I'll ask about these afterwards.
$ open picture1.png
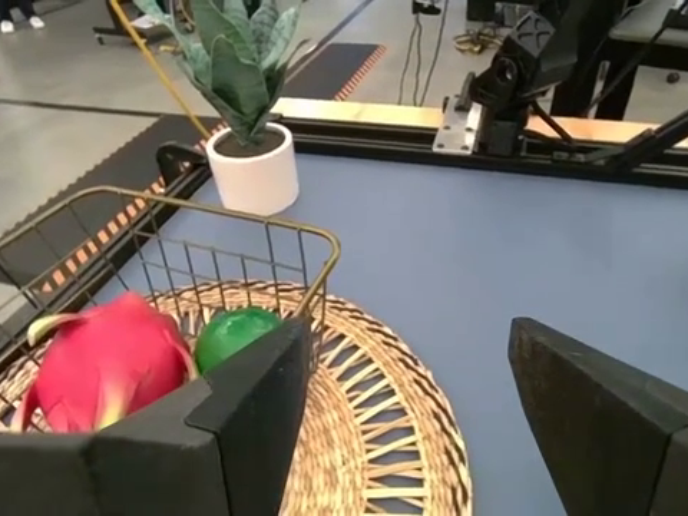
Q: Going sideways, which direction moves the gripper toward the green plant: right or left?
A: left
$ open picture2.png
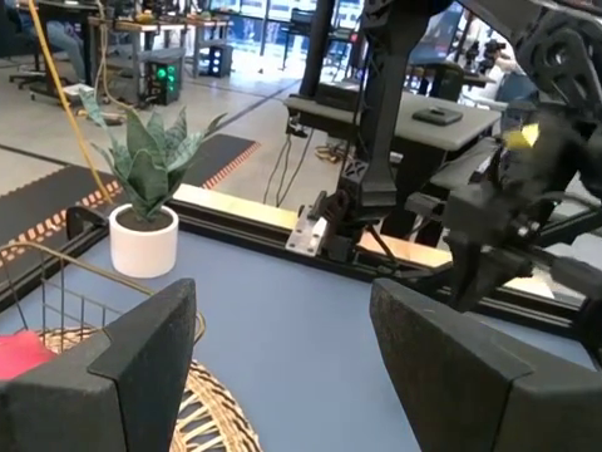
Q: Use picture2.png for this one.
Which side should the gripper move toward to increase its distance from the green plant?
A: right
